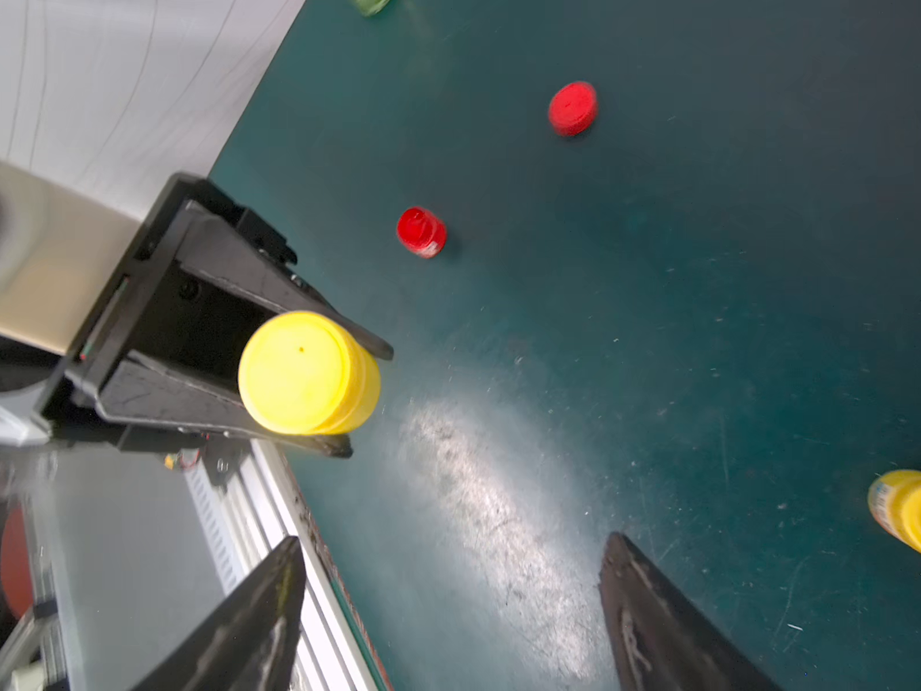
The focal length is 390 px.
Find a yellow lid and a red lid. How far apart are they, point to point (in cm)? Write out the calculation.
Yellow lid: at (298, 358), depth ≈ 10.9 cm
Red lid: at (574, 106), depth ≈ 30.2 cm
Gap across the image ≈ 22.4 cm
Depth gap = 30.2 - 10.9 = 19.3 cm
Straight-line distance = √(gap across the image² + depth gap²) = √(22.4² + 19.3²) = 29.6 cm
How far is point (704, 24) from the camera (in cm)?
27.8
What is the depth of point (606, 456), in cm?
26.8
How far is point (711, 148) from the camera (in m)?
0.27
